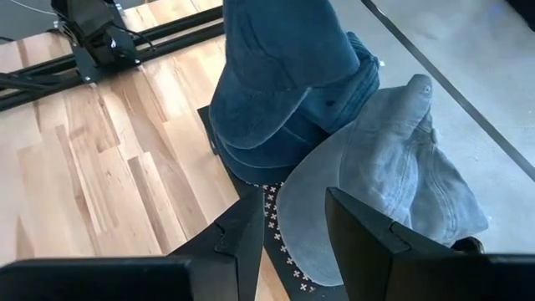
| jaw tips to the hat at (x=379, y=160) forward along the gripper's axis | 0.130 metres |
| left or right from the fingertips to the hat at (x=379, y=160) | Right |
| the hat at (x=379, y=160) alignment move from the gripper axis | 0.086 metres right and 0.037 metres down |
